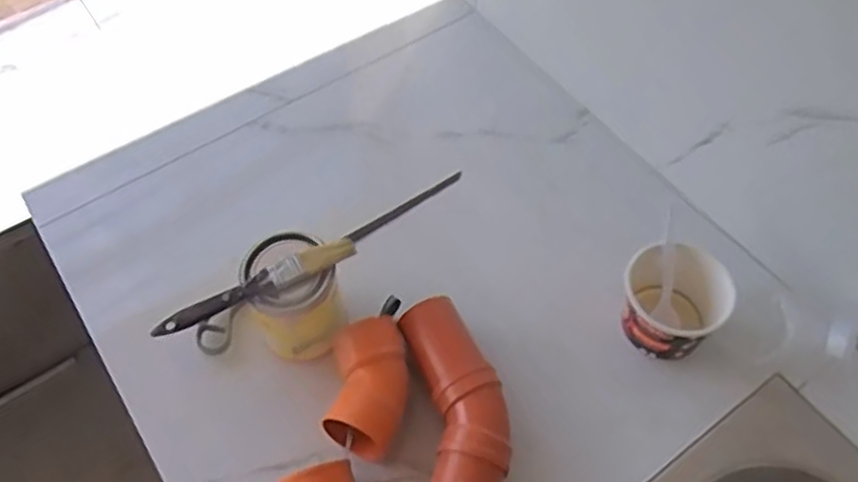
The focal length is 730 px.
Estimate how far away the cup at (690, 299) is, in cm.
67.7
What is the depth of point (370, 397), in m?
0.629
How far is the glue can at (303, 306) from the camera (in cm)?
67.9
